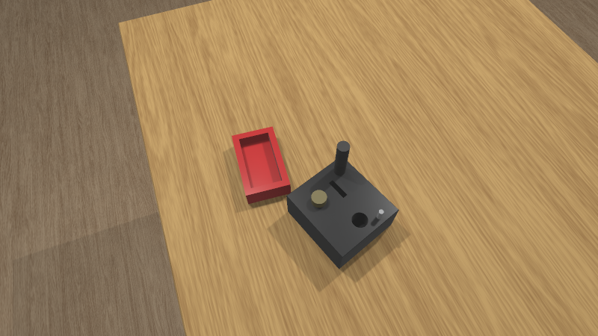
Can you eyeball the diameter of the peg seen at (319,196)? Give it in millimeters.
18 millimeters
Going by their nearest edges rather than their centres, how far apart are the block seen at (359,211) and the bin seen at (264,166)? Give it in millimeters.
18 millimeters
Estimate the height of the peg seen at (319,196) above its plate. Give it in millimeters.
10 millimeters
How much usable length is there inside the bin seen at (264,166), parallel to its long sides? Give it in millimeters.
79 millimeters
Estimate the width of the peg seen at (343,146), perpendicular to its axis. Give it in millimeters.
15 millimeters
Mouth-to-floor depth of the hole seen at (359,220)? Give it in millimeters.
20 millimeters
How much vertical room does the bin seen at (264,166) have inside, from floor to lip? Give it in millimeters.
16 millimeters
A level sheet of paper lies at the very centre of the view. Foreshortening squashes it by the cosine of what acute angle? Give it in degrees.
31 deg
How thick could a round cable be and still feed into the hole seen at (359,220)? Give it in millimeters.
19 millimeters
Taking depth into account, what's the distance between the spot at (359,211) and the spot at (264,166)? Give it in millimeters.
149 millimeters
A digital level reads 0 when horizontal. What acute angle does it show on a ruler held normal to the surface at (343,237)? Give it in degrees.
90 deg
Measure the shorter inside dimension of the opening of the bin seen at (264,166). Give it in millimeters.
41 millimeters
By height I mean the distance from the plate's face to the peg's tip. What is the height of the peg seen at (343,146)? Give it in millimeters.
53 millimeters
